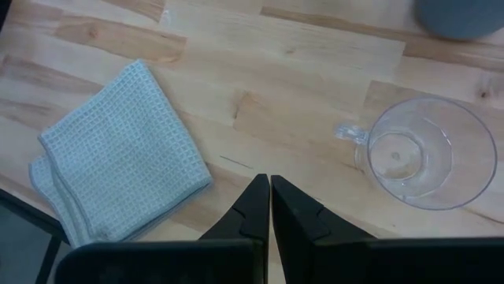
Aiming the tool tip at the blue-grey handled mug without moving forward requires 19 cm right and 8 cm up.
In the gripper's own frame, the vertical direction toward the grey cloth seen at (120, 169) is down.
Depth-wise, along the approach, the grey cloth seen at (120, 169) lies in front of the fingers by 17 cm.
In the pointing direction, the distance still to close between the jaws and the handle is 14 cm.
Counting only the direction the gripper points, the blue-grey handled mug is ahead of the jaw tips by 16 cm.
